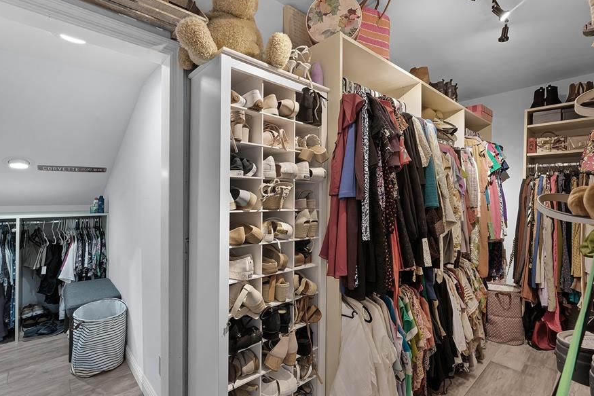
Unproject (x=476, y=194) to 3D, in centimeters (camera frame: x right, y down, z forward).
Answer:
(152, -3, 261)

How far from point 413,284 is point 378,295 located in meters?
0.41

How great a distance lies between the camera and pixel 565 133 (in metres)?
3.18

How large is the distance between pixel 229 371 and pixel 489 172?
114 inches

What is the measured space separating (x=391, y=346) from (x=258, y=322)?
2.47 ft

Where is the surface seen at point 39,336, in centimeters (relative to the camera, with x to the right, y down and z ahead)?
(-254, 136, 296)

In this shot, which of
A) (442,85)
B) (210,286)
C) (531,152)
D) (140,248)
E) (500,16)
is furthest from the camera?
(531,152)

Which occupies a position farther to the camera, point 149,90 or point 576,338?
point 149,90

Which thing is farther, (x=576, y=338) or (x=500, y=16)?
(x=500, y=16)

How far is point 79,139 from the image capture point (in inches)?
103

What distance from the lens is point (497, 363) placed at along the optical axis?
2597 mm

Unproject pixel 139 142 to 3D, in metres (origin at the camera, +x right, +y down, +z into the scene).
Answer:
(-1.21, -0.43, 2.30)

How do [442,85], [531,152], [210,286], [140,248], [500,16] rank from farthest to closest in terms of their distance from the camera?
1. [531,152]
2. [442,85]
3. [140,248]
4. [500,16]
5. [210,286]

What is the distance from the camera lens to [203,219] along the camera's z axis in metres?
1.35

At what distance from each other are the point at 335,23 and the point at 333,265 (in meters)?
1.31

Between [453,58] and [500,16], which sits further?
[453,58]

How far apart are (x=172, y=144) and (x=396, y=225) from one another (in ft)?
3.95

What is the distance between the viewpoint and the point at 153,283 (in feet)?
6.53

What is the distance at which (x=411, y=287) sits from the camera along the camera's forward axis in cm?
202

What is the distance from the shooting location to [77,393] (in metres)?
2.15

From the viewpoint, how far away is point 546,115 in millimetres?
3029

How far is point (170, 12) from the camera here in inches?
49.1

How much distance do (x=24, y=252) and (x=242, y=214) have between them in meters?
3.00
